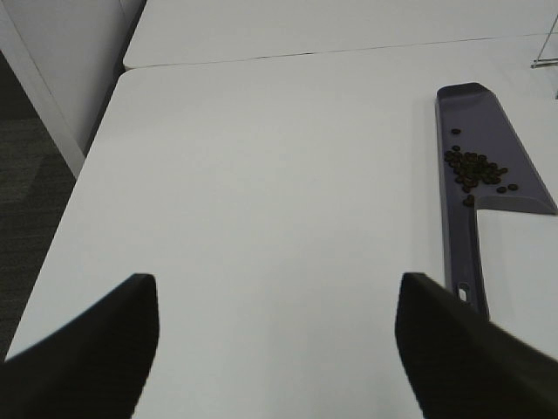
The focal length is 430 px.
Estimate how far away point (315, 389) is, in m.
0.357
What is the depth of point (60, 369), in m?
0.072
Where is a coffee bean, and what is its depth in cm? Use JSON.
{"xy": [475, 170], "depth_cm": 49.5}
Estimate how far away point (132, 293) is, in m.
0.102
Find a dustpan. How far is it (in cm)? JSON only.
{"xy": [488, 140], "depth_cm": 53.0}
